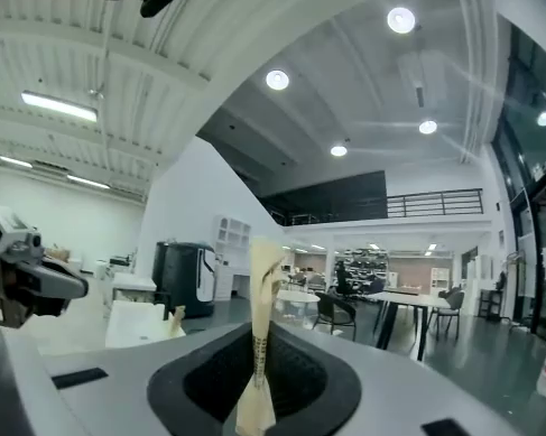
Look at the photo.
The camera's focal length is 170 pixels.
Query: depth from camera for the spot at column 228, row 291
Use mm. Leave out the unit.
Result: 3432
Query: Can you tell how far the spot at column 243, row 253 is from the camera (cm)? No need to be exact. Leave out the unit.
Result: 443
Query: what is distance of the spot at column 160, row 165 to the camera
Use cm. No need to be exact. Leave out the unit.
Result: 248
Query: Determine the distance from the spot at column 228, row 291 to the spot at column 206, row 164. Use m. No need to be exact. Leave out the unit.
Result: 3.05
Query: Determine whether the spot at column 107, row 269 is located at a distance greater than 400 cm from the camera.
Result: no
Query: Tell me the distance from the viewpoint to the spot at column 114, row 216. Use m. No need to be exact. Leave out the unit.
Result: 4.02
